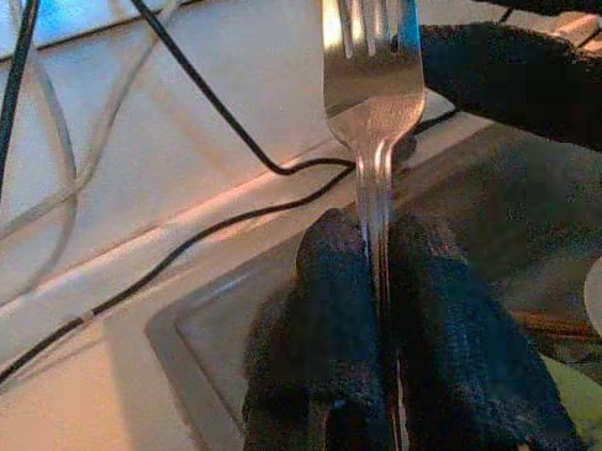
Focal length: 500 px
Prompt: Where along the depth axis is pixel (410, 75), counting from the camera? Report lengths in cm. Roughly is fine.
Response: Approximately 11 cm.

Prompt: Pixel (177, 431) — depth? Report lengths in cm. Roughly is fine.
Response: Maybe 29 cm.

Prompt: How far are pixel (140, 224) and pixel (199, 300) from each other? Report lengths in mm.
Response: Somewhere around 93 mm.

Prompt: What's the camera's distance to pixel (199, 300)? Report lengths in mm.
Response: Roughly 396 mm.

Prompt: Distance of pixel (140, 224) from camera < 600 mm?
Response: Yep.

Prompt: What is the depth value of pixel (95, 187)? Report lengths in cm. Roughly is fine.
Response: About 40 cm from the camera.

